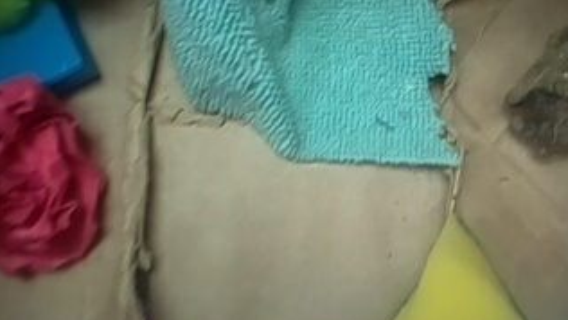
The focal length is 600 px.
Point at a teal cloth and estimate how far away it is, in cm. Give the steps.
Position in the image: (308, 35)
Opposite edges: (167, 29), (452, 40)
Size in pixels = sqrt((452 - 167)^2 + (40 - 29)^2) = 285 px
Physical size ≈ 8.9 cm
Depth = focal length * physical size / size in pixels = 600 * 8.9 / 285 = 18.7 cm
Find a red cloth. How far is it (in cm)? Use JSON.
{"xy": [8, 180], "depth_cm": 17.0}
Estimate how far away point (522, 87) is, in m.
0.189
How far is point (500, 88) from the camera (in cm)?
20.1
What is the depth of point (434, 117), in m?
0.197
